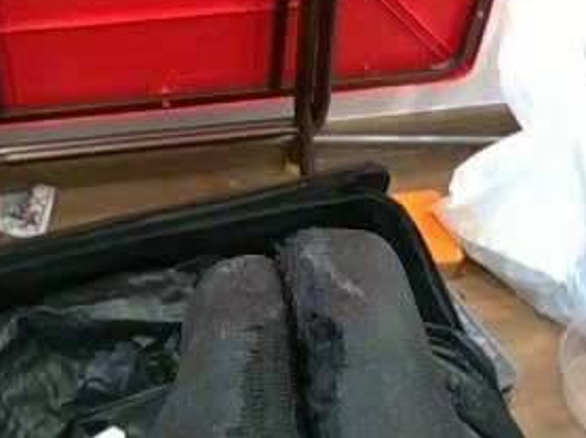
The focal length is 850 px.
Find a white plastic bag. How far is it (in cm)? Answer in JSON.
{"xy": [551, 209], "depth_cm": 106.5}
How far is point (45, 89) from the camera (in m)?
1.015
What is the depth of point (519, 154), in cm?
107.6
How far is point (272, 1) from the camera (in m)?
0.983
